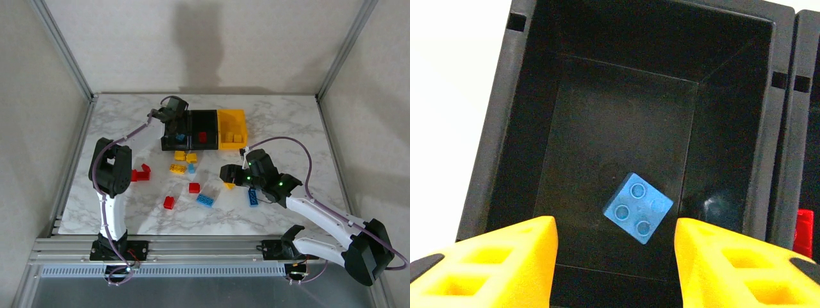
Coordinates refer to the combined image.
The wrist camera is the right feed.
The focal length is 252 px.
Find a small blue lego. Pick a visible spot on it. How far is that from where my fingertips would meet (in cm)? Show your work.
Where the fingertips would meet: at (616, 231), depth ≈ 9.5 cm
Small blue lego: at (638, 208), depth ≈ 15.3 cm
Ahead = object depth − fingertip depth = 15.3 − 9.5 = 5.8 cm
Right of the fingertips ≈ 1.4 cm
Down from the fingertips ≈ 0.4 cm
Distance = √(ahead² + right² + down²) = √(5.8² + 1.4² + 0.4²) = 6.0 cm
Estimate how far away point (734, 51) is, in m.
0.13
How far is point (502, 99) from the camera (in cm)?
9.5
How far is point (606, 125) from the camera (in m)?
0.17
